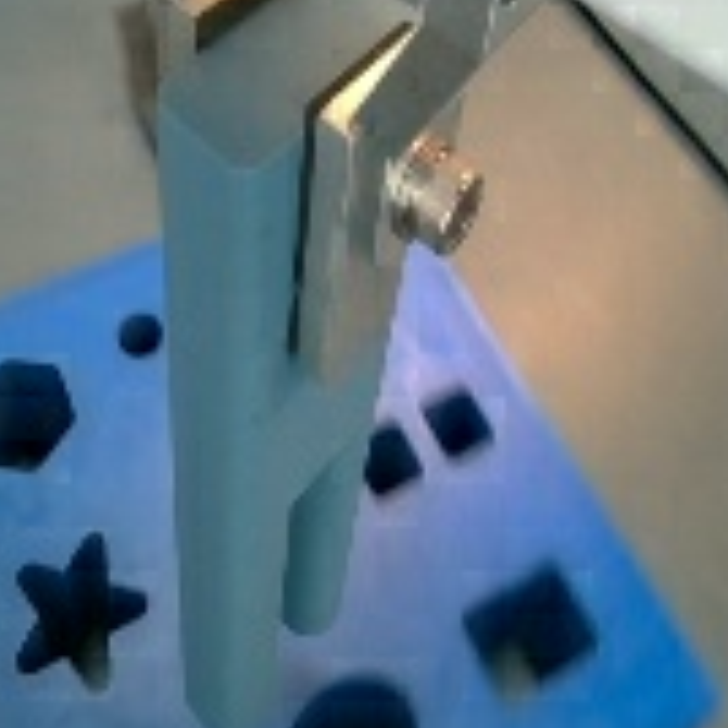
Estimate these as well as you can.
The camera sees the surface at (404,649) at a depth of 11.4 inches.
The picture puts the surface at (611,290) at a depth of 18.3 inches.
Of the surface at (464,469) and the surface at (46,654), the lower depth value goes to the surface at (46,654).
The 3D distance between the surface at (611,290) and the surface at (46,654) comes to 12.4 inches.
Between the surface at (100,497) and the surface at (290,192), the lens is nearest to the surface at (290,192).
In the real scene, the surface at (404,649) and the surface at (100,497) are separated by 4.5 inches, point to point.
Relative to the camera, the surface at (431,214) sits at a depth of 4.4 inches.
